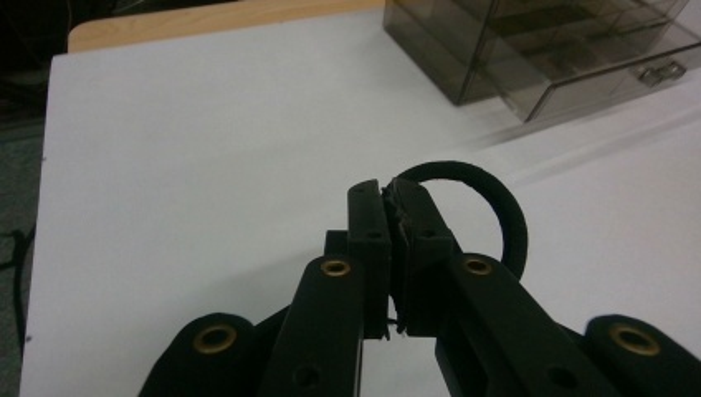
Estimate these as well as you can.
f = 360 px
camera to point [35, 113] distance pls
Report lengths in centimetres. Tell me briefly.
The distance between the lens and point [35, 113] is 119.3 centimeters.
Estimate the camera's range to point [549, 124]. Report lengths in centimetres. Tell me briefly.
The camera's distance to point [549, 124] comes out to 29.2 centimeters.
Out of point [19, 159] and point [374, 344], which one is the farther away? Answer in a sentence.
Comparing point [19, 159] with point [374, 344], the object at greater depth is point [19, 159].
Which one is closer up, point [204, 148] or point [45, 371]? Answer in a sentence.
Comparing point [204, 148] with point [45, 371], the nearer to the camera is point [45, 371].
Does point [650, 128] sit beyond the 60 centimeters mark from the camera?
nope
